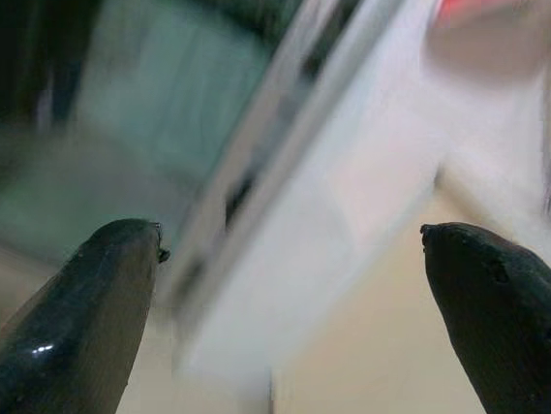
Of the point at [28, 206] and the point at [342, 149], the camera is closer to the point at [342, 149].
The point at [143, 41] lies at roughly eighty-eight centimetres from the camera.
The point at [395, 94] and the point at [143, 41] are sixty centimetres apart.
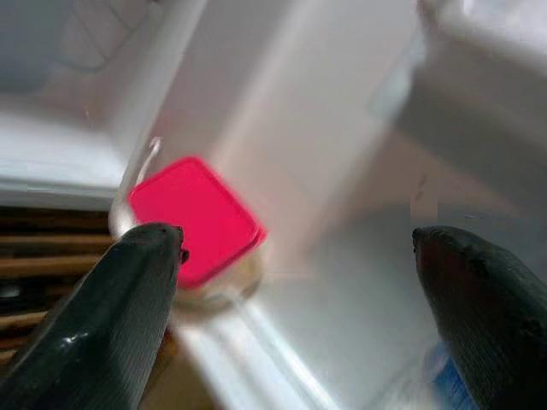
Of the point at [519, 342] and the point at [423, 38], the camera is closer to the point at [519, 342].
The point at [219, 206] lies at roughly twenty-two centimetres from the camera.
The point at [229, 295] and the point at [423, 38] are twenty centimetres apart.
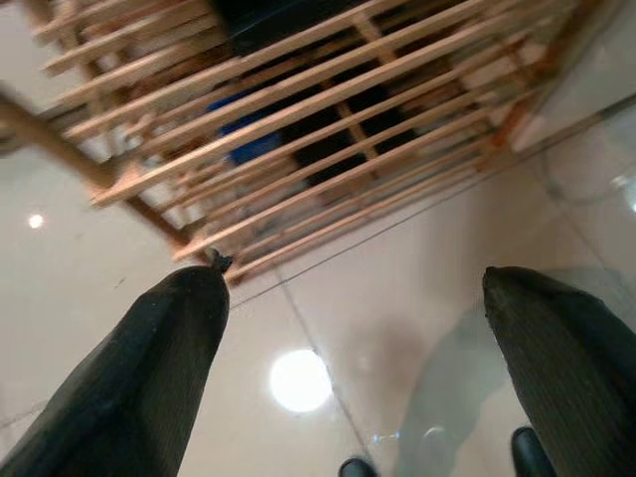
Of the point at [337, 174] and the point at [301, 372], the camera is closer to the point at [337, 174].
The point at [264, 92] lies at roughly thirty-one centimetres from the camera.
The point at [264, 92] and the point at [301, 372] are fifty-three centimetres apart.
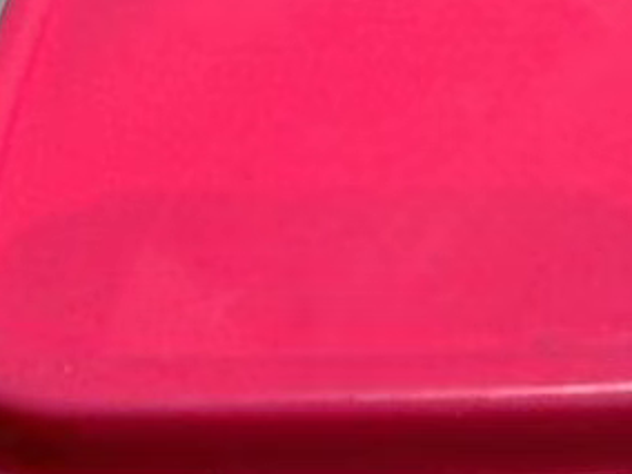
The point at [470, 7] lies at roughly seven centimetres from the camera.
